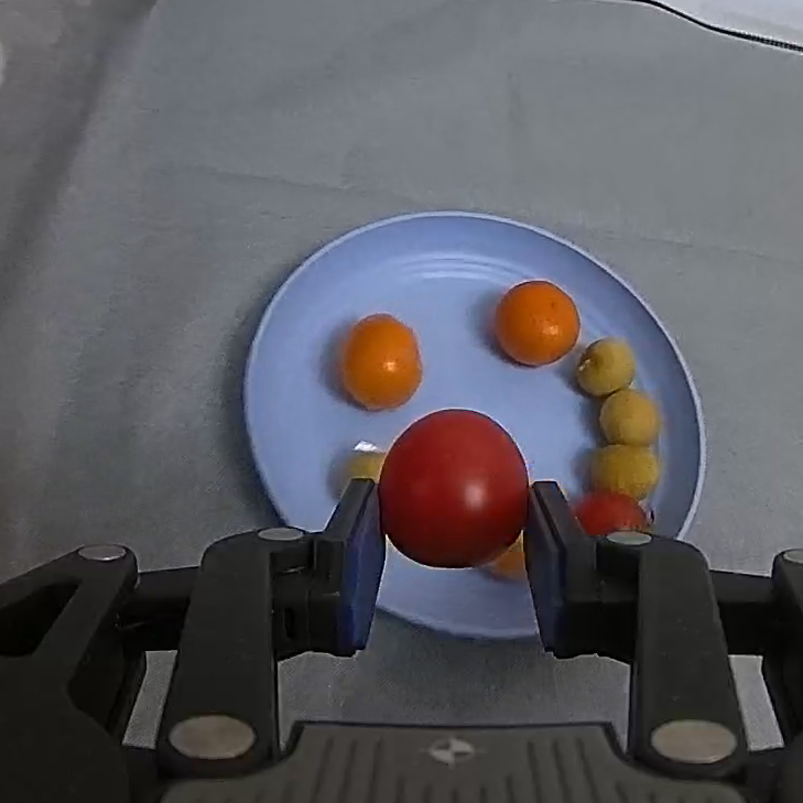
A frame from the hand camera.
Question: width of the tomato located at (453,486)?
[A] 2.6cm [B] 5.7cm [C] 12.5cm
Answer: A

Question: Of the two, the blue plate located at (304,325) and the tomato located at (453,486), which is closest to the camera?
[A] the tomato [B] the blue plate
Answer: A

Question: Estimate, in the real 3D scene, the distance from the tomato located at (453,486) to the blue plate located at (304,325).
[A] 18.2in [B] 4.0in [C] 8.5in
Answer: C

